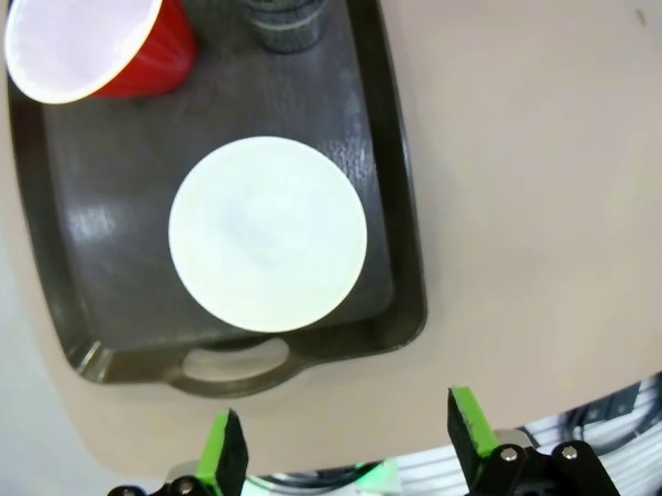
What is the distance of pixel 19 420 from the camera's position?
32.1 cm

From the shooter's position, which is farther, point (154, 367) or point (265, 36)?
point (154, 367)

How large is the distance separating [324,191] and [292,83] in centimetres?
8.9

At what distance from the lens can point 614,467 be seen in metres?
0.518

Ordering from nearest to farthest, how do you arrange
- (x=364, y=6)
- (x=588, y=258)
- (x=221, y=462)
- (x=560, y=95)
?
(x=221, y=462) → (x=364, y=6) → (x=560, y=95) → (x=588, y=258)

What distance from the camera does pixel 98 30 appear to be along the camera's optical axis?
21.4cm

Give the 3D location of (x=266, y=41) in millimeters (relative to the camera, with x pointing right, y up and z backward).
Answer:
(-40, 129, -227)

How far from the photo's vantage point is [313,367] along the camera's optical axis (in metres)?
0.302

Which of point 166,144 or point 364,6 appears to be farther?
point 166,144

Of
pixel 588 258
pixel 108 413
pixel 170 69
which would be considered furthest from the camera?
pixel 108 413

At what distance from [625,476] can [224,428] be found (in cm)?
81.1

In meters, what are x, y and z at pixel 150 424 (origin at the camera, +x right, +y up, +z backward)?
(-0.162, -0.159, -0.315)

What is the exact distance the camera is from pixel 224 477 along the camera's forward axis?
108 mm

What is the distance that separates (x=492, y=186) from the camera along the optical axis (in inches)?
10.78

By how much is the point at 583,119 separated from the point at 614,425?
20.64 inches

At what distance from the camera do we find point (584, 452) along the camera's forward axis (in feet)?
0.265

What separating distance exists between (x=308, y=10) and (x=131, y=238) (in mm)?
202

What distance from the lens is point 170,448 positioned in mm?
320

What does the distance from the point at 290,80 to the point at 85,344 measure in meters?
0.265

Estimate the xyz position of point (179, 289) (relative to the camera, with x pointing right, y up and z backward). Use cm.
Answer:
(-11.3, -3.1, -28.5)

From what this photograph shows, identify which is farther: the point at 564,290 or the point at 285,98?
the point at 564,290

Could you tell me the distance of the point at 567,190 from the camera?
274 millimetres

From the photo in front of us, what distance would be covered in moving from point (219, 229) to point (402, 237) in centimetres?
12.0
